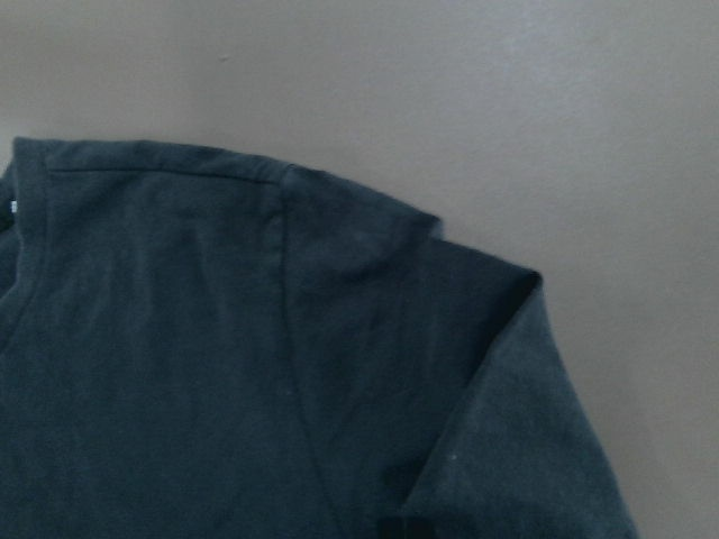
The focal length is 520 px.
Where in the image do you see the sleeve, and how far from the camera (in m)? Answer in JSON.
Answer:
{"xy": [494, 372], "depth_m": 0.190}

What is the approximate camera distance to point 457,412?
0.19m

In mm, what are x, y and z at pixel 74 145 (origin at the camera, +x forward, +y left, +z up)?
(249, 138, 59)

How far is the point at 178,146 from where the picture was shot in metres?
0.24

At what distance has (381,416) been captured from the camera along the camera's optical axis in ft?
0.66

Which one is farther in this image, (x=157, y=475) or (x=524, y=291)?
(x=157, y=475)

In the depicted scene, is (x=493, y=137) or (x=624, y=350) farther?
(x=493, y=137)

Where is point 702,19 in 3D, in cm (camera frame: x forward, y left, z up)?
(19.7, -13.0, 9.5)

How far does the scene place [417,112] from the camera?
0.22 m

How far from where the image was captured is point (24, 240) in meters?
0.25

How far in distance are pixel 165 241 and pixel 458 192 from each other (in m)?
0.13

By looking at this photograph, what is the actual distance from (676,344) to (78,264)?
257mm

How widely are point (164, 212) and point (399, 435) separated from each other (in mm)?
143

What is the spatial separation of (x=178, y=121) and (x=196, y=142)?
15 mm

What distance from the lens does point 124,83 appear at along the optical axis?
10.12 inches

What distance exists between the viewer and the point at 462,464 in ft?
0.59

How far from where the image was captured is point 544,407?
18.5 centimetres

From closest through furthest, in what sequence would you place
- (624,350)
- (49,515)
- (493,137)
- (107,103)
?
(624,350), (493,137), (49,515), (107,103)
